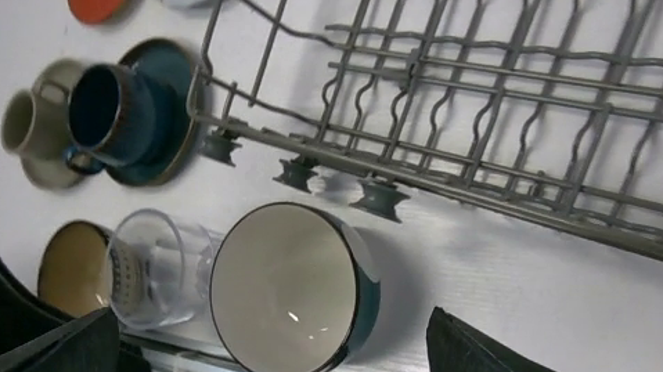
Robot, how far forward along the gripper's axis is the bowl at 295,280 from your fingertips?
151 mm.

Advance the TCP 170 mm along its approach direction: would it remain short of the cup at 119,107?
Yes.

How far forward must the end effector still travel before its fingertips draw level with the grey dish rack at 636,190?
131 mm.

The grey dish rack is on the left or the right of the end effector?
Right.

Could you tell me how far to the left or right the cup at 119,107 is from the fingers?
Left 133 mm.

